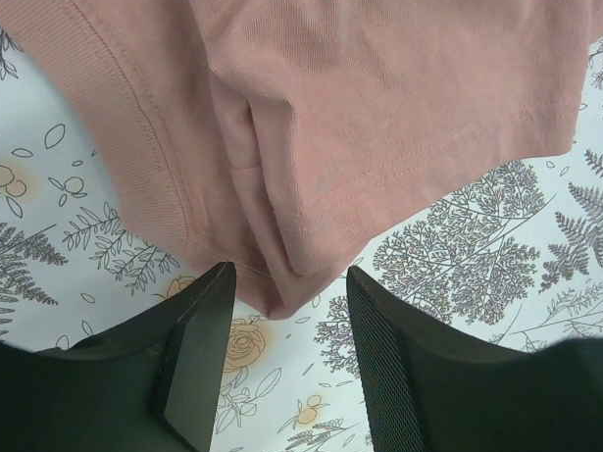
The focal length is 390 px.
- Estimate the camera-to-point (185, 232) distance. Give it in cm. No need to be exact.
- Close to 15 centimeters.
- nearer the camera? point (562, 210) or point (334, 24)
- Point (334, 24) is in front.
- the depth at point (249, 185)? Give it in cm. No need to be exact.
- Roughly 14 centimeters from the viewpoint.
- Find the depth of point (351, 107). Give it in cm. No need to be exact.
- 14 centimeters or so.
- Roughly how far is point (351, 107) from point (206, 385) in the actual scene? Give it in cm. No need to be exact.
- It comes to 10 centimeters.
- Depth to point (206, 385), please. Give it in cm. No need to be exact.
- Approximately 10 centimeters.
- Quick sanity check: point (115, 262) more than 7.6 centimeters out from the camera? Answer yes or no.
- Yes
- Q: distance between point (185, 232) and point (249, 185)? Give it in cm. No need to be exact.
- Roughly 4 centimeters in a straight line.
